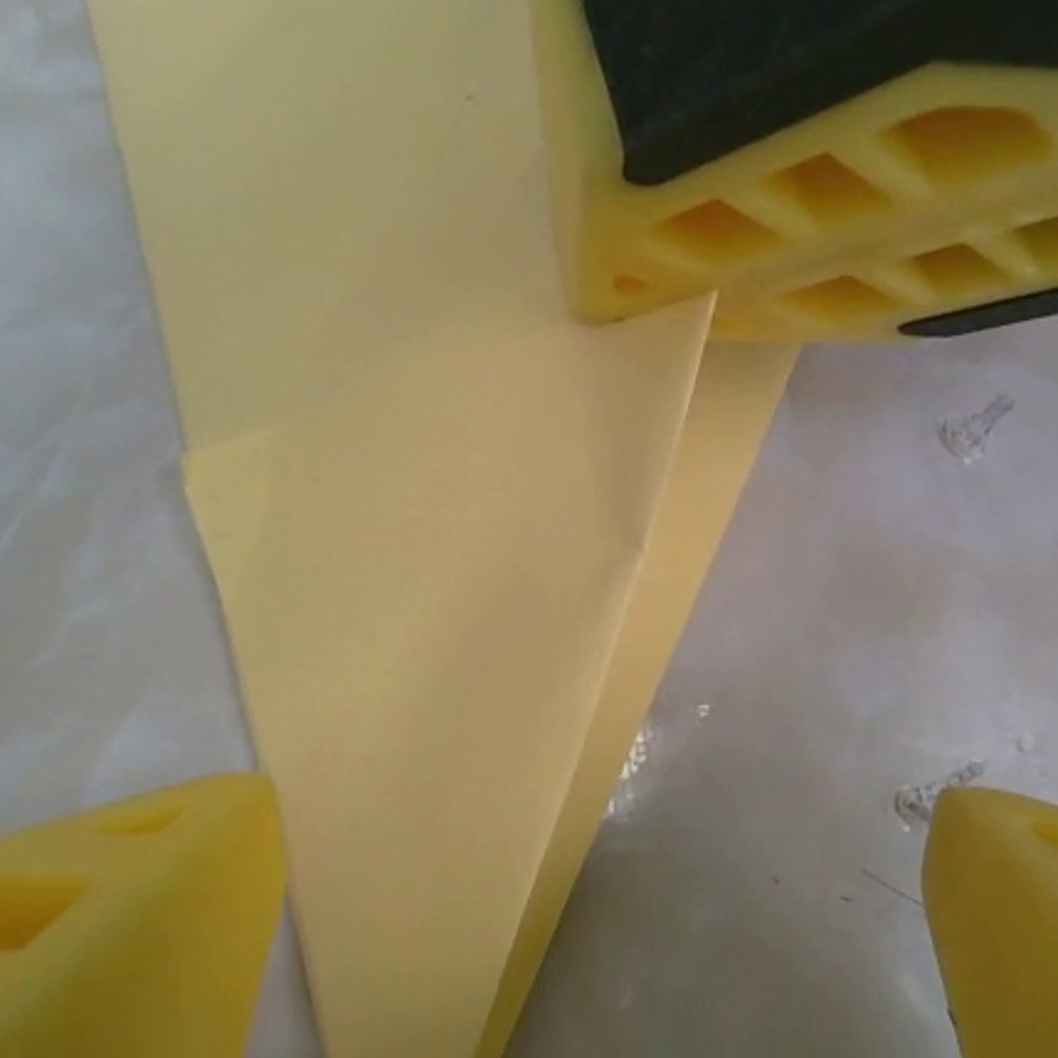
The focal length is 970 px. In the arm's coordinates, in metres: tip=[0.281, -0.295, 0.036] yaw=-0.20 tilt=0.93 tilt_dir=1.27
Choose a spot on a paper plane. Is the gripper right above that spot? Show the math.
Paper plane: at (420, 615)
Going straight down, the gripper lands at: (587, 849)
Gap right in the picture ≈ -0.020 m
Gap up in the picture ≈ 0.025 m
Picture right, in the arm's axes = (cos(yaw), sin(yaw)) = (cos(-0.20), sin(-0.20)) = (0.980, -0.199)
Picture up, in the arm's axes = (-sin(yaw), cos(yaw)) = (0.199, 0.980)
Move = gap right × picture right + gap up × picture up = -0.020 × (0.980, -0.199) + 0.025 × (0.199, 0.980) = (-0.015, 0.028) m
Target = tip + move = (0.281, -0.295) + (-0.015, 0.028) = (0.266, -0.267) m
Distance to move = √((-0.015)² + 0.028²) = 0.032 m
Lined up (within 0.02 m)? 0.032 ≥ 0.02, so no
